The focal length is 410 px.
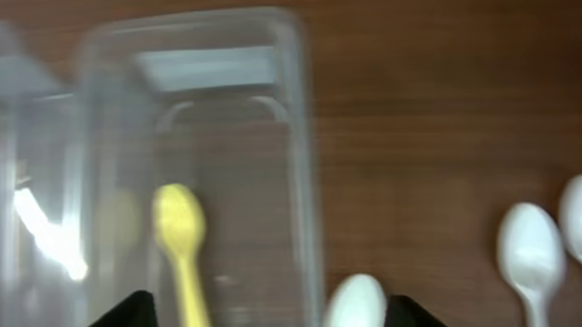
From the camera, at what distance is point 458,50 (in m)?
0.324

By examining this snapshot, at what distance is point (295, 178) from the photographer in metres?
0.312

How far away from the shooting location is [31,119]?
33.3 cm

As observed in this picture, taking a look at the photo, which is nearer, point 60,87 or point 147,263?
point 147,263

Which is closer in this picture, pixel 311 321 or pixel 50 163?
pixel 311 321

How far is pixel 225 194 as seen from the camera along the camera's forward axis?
31.3 cm

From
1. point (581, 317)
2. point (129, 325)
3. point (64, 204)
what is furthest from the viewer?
point (64, 204)

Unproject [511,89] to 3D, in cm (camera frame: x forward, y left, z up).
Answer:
(31.6, -16.7, 5.6)

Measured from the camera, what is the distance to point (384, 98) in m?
0.320

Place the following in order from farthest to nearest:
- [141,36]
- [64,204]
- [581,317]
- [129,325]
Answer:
[64,204]
[581,317]
[141,36]
[129,325]

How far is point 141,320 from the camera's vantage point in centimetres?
8.2

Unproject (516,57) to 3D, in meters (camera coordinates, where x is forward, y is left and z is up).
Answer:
(0.321, -0.173, 0.082)

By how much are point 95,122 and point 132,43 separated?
0.104m

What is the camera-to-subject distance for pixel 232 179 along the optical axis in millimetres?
315

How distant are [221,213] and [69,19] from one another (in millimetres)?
222

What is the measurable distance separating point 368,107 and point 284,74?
2.77 inches

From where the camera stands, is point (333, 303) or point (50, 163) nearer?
point (333, 303)

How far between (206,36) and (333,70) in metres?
0.116

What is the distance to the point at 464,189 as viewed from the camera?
30.4 cm

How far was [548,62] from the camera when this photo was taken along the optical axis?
31.8cm

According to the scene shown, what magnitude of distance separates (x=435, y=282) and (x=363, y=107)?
0.457 feet

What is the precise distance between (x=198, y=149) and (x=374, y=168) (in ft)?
0.449

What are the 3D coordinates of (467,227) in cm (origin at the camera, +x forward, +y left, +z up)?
(30.0, -12.7, -4.6)
